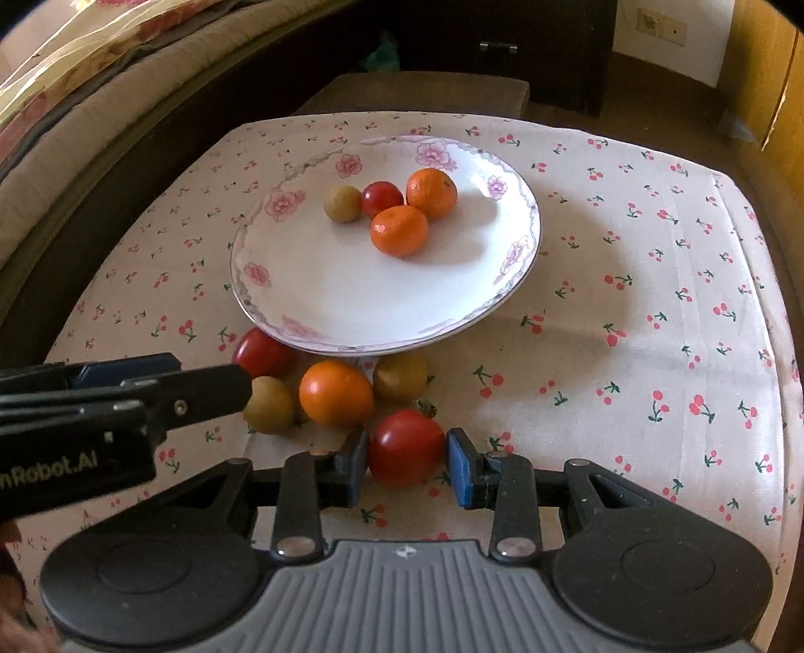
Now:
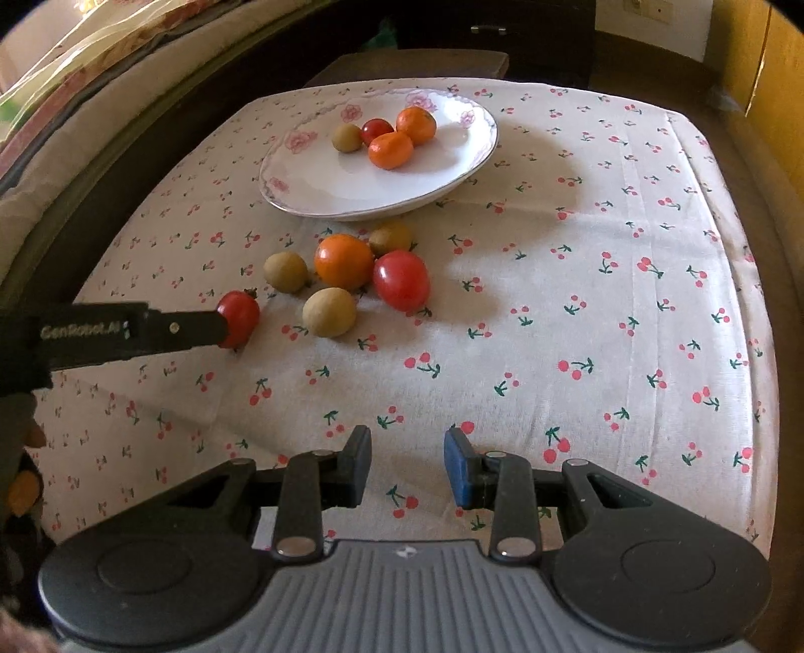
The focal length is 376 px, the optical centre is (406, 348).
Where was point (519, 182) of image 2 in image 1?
[560, 282]
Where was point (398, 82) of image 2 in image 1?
[406, 117]
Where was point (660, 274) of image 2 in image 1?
[711, 417]
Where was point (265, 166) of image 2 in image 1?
[239, 244]
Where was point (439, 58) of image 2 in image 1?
[452, 85]
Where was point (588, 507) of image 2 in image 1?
on the gripper
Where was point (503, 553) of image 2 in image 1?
on the gripper
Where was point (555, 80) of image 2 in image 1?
[566, 107]
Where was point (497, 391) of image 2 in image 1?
hidden
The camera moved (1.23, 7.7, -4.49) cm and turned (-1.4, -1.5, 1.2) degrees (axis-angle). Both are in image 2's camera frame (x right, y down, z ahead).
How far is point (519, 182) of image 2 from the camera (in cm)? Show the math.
Same point in image 1: (560, 282)
Lens distortion: too large to triangulate
Depth by eye ≈ 24.9 cm
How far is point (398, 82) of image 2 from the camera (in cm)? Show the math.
Same point in image 1: (406, 117)
Lens distortion: too large to triangulate
Depth by eye ≈ 35.5 cm
